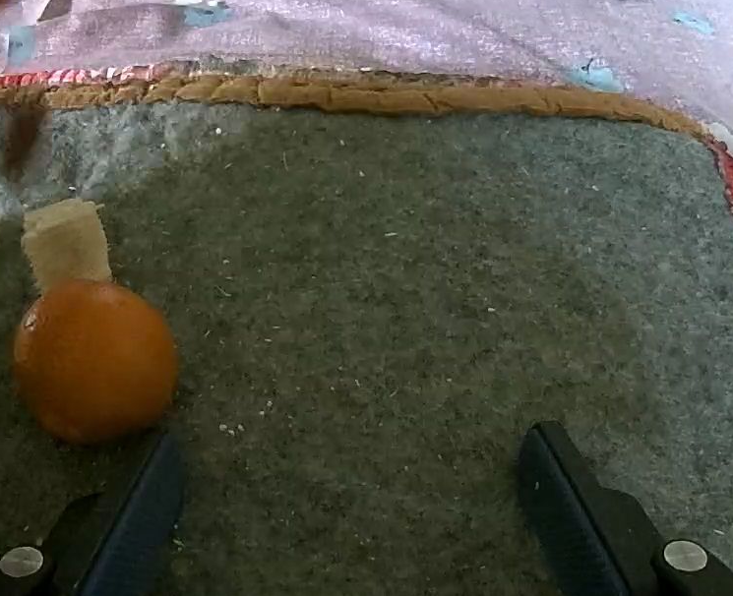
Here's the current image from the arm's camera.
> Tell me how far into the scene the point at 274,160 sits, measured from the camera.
Approx. 0.172 m
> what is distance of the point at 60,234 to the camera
Approx. 0.123 m
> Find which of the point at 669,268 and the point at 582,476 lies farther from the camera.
The point at 669,268
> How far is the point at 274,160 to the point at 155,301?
Approx. 0.055 m
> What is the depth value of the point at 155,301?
Approx. 0.144 m
